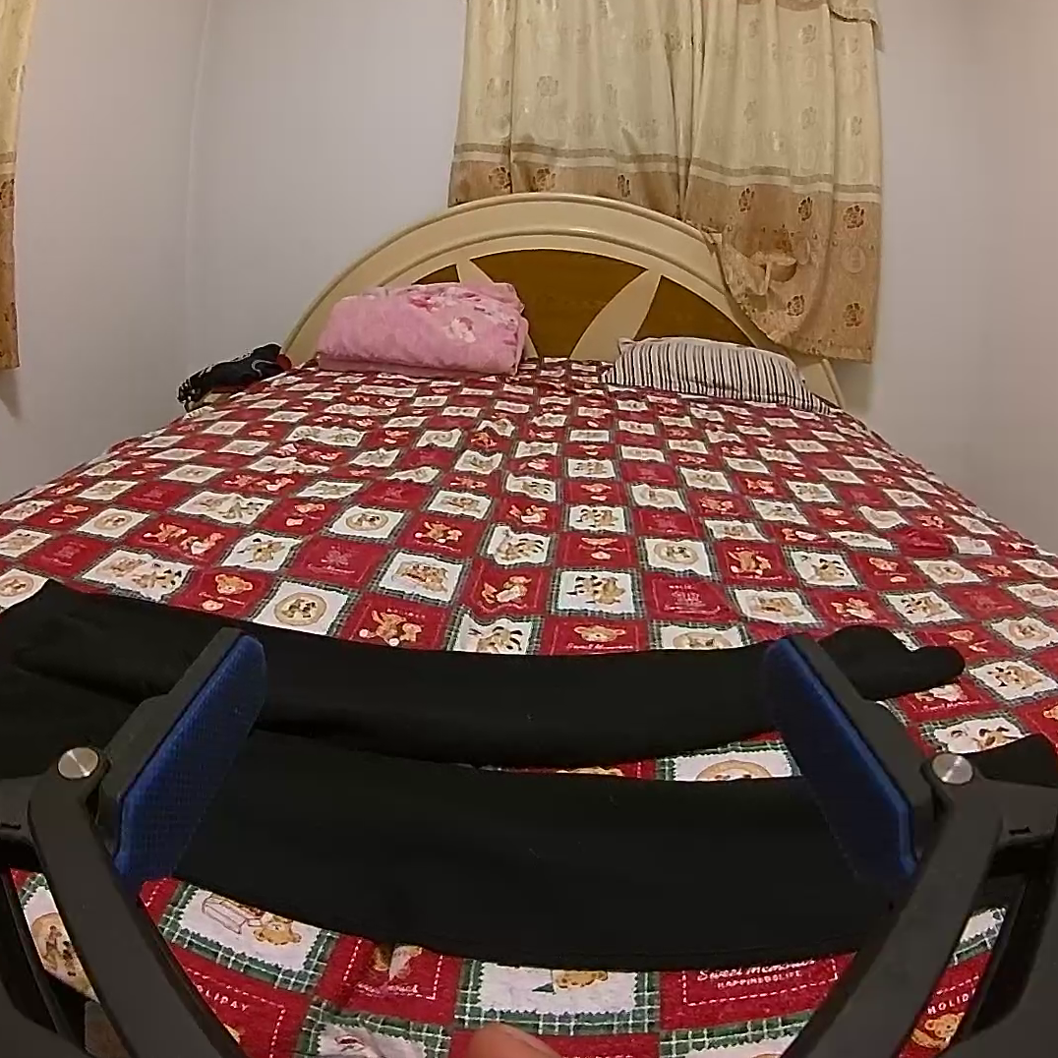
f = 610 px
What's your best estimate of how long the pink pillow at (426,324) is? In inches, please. 22.9
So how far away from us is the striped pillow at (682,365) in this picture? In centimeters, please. 162.3
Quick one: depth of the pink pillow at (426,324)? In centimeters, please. 163.1
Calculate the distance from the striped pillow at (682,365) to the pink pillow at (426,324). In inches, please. 28.2
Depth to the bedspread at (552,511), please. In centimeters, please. 80.0
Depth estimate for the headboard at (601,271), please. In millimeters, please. 1868
